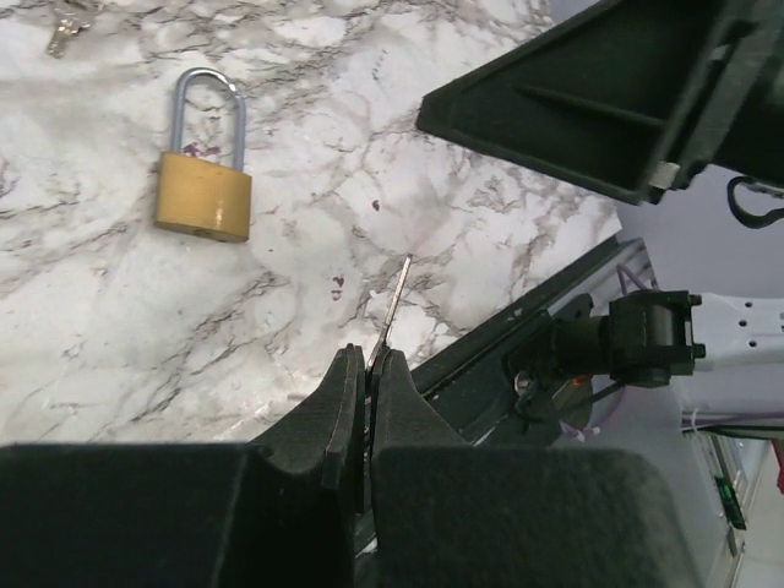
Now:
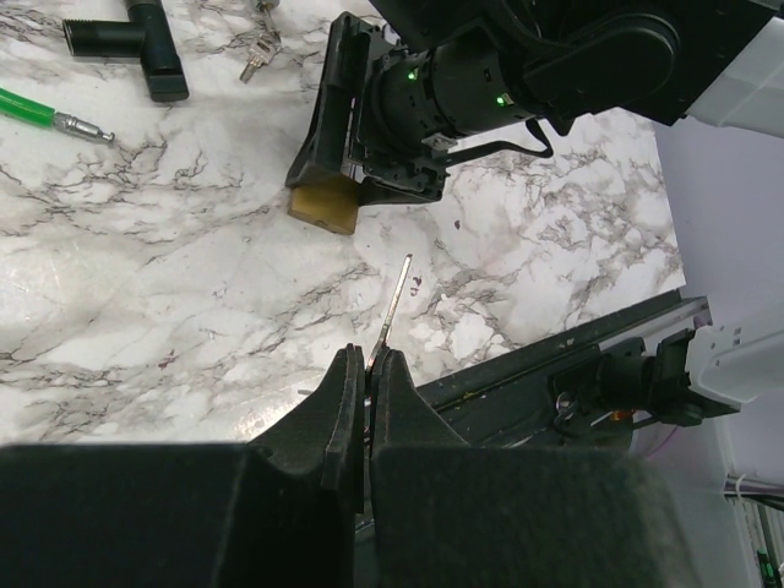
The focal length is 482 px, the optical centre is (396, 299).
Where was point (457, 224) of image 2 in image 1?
[376, 205]
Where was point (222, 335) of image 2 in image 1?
[87, 405]
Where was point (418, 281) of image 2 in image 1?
[339, 281]
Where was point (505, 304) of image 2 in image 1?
[444, 287]
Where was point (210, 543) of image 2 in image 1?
on the gripper
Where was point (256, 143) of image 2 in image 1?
[91, 141]
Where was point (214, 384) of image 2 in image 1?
hidden
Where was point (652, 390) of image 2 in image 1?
[612, 354]
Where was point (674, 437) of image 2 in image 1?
[631, 388]
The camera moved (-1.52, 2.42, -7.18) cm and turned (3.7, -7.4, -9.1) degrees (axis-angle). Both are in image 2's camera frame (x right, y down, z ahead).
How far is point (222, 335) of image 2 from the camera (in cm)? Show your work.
In image 1: (87, 405)
Lens distortion: small
With the camera's turn undone = (87, 405) rotated by (-3.7, 7.4, 9.1) degrees = (151, 386)
Disparity in x = 151 - 222 = -71 px
Pixels from centre = 151 - 396 = -245 px
Depth = (focal length * move right - pixels from centre * move ahead) / disparity = (482 * (-1.52) - (-245) * (-7.18)) / (-71) = (-732.64 - 1759.1) / (-71) = -2491.74 / (-71) = 35.1 cm
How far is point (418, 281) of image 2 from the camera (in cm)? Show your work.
In image 1: (339, 281)
Lens distortion: small
With the camera's turn undone = (339, 281) rotated by (-3.7, 7.4, 9.1) degrees = (402, 308)
Disparity in y = 308 - 281 = 27 px
Pixels from centre = 308 - 299 = 9 px
Depth = (focal length * move down - pixels from centre * move ahead) / disparity = (482 * 2.42 - 9 * (-7.18)) / 27 = (1166.44 - (-64.62)) / 27 = 1231.06 / 27 = 45.6 cm
